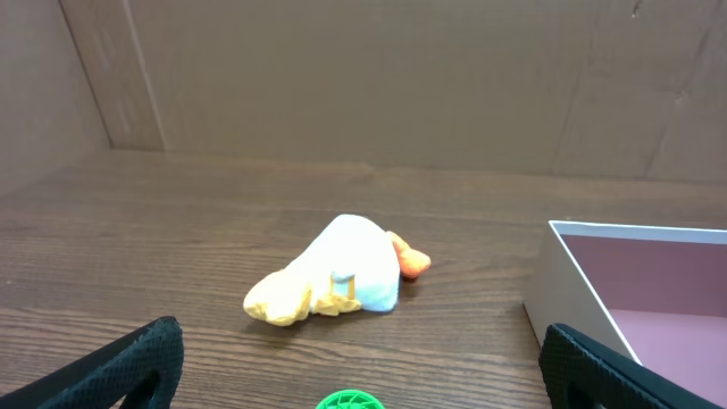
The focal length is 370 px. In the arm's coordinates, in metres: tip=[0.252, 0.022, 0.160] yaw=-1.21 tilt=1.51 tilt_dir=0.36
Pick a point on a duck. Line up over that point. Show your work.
Duck: pixel (339, 280)
Where the gripper would land: below the image
Offset right in the image ~ -0.017 m
Offset up in the image ~ 0.162 m
Image right, in the arm's axes = (cos(yaw), sin(yaw)) = (cos(-1.21), sin(-1.21)) = (0.353, -0.936)
Image up, in the arm's axes = (-sin(yaw), cos(yaw)) = (0.936, 0.353)
Move = offset right * image right + offset up * image up = -0.017 * (0.353, -0.936) + 0.162 * (0.936, 0.353) = (0.146, 0.073) m
New position = tip + move = (0.252, 0.022) + (0.146, 0.073) = (0.398, 0.095) m
Length of the move = sqrt(0.146**2 + 0.073**2) = 0.163 m
Lined up already (within 0.02 m)? 0.163 >= 0.02, so no
